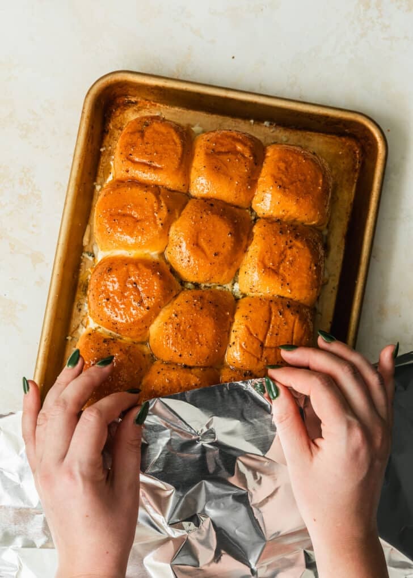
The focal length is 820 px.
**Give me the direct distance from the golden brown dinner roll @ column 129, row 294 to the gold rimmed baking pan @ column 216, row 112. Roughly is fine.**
The vector from the golden brown dinner roll @ column 129, row 294 to the gold rimmed baking pan @ column 216, row 112 has a length of 175 millimetres.

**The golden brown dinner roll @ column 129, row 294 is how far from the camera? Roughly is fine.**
From where the picture was taken, the golden brown dinner roll @ column 129, row 294 is about 598 millimetres away.

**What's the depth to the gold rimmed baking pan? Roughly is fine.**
The estimated depth of the gold rimmed baking pan from the camera is 667 millimetres.

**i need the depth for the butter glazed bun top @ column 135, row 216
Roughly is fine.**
The camera is separated from the butter glazed bun top @ column 135, row 216 by 605 millimetres.

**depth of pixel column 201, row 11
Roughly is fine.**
From the lens, pixel column 201, row 11 is about 689 millimetres away.

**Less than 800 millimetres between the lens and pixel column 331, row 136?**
yes

